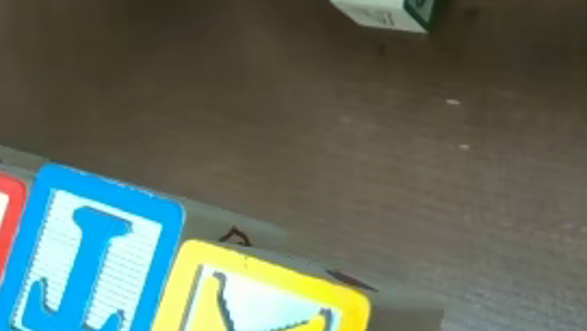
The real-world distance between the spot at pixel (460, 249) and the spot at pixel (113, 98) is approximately 17.6 cm.
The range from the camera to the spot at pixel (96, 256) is 10.7 cm.
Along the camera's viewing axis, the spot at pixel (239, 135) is 29.9 cm out.
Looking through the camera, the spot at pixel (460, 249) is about 24.7 cm away.
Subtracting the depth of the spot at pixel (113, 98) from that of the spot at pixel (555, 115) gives -9.7 cm.
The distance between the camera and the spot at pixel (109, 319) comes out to 10.4 cm.
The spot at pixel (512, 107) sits 24.6 cm from the camera.
